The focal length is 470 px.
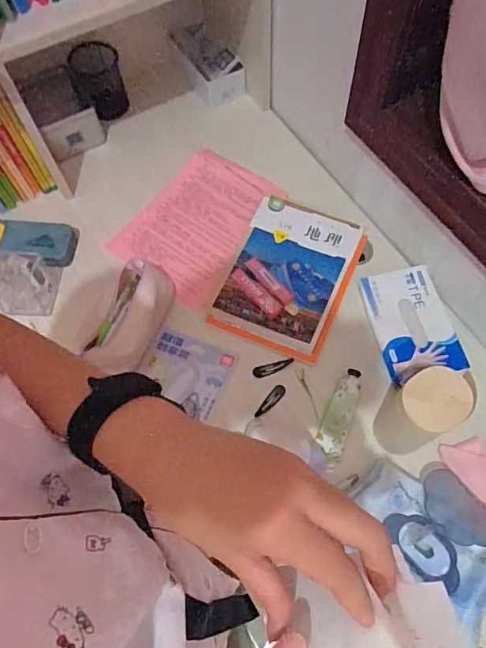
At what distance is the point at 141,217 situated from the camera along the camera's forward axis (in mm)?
879

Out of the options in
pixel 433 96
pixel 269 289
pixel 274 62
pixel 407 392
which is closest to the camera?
pixel 407 392

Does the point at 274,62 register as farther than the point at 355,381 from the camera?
Yes

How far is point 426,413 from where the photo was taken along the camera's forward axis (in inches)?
21.25

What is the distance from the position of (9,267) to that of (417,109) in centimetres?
62.8

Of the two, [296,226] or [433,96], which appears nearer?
[433,96]

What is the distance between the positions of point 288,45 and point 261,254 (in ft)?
1.406

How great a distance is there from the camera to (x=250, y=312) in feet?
2.474

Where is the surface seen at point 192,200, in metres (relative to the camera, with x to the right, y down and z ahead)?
(-0.089, -0.220, 0.893)

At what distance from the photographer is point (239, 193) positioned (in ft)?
2.937

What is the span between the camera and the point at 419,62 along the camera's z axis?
2.081 feet

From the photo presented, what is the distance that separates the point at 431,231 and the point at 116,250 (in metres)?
0.527

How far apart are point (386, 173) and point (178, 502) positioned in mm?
671

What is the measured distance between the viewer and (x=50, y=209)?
0.901 metres

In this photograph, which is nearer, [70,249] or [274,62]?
[70,249]

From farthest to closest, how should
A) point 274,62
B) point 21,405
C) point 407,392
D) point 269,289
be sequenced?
point 274,62 → point 269,289 → point 407,392 → point 21,405

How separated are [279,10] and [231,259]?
447 mm

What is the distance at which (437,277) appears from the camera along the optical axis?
2.484 ft

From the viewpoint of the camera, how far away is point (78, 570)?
245 millimetres

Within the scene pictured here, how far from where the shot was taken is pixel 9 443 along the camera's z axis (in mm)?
253

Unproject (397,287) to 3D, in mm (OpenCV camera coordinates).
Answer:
(254, -56, 762)

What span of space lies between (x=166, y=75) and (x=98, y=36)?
0.443ft

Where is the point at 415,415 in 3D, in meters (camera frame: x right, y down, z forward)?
(0.208, 0.112, 0.545)
